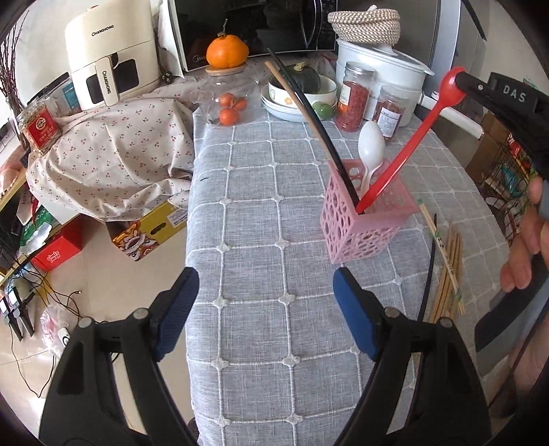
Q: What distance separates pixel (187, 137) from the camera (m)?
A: 0.459 m.
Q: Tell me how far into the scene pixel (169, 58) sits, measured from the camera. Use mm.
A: 374 mm.
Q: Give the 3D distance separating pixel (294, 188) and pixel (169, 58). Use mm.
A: 453 mm.
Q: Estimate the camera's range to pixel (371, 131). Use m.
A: 0.186 m.
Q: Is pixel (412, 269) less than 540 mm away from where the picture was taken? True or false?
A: True.
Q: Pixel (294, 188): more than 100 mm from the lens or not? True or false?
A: True.
